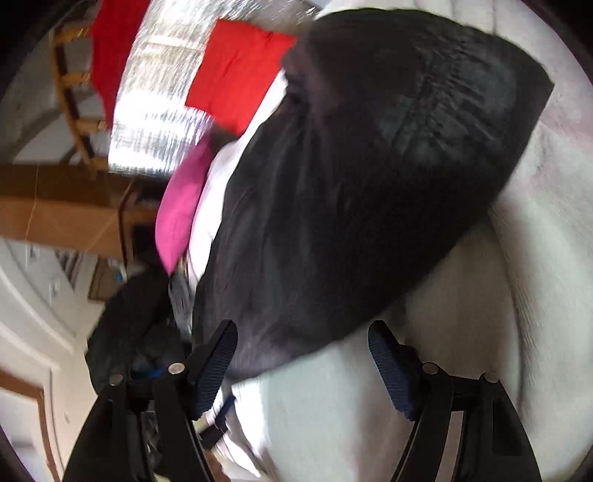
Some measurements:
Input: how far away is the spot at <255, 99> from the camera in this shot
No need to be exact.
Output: It's 53 centimeters away.
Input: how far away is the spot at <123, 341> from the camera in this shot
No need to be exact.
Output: It's 59 centimeters away.
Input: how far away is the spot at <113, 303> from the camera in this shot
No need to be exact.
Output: It's 71 centimeters away.
